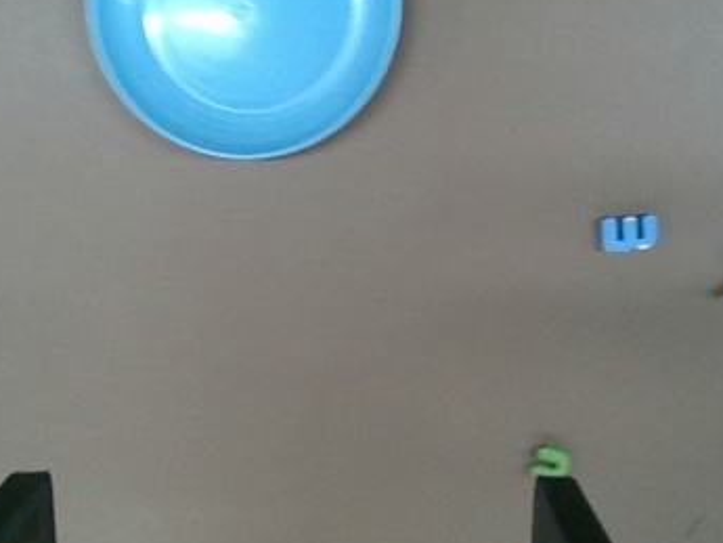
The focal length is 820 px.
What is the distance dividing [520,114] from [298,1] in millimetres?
167

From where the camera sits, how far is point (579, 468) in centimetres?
60.5

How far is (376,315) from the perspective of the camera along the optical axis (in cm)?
57.8

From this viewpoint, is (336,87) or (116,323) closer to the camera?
(336,87)

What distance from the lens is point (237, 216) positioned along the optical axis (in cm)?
56.1

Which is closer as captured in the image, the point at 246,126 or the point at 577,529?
the point at 577,529

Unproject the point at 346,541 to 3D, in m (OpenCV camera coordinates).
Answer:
(-0.011, 0.199, 0.615)

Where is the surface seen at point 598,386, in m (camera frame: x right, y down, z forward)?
(0.169, 0.082, 0.591)

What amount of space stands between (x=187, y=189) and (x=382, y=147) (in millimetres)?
137

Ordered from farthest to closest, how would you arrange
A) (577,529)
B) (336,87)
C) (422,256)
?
(422,256), (336,87), (577,529)

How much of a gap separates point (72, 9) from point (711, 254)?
0.470m

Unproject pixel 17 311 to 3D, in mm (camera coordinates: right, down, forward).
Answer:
(-244, 28, 573)

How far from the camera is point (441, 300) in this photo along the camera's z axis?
57.6 cm

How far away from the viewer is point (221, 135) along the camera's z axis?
1.749 ft

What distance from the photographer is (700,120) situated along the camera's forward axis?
552 millimetres

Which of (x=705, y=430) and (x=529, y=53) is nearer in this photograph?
(x=529, y=53)

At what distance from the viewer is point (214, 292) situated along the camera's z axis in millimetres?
572

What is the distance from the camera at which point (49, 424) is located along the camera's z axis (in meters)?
0.592

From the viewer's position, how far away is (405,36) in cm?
53.6

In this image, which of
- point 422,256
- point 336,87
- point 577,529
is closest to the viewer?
point 577,529

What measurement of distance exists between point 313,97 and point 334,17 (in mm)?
54

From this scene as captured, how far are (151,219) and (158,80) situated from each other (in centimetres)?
9.6

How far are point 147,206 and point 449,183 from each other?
0.686 feet
